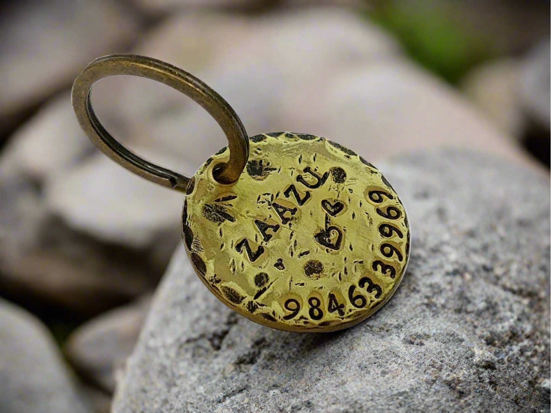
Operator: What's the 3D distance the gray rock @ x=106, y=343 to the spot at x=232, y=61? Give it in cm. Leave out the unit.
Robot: 8.6
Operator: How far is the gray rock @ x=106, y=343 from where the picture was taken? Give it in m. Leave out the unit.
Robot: 0.167
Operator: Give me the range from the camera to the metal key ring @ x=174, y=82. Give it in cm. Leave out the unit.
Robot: 10.3
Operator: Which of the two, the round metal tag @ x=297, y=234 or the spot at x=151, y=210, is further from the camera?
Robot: spot at x=151, y=210
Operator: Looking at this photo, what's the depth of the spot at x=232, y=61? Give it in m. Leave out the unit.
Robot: 0.217
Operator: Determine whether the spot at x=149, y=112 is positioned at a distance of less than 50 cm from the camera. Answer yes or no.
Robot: Yes
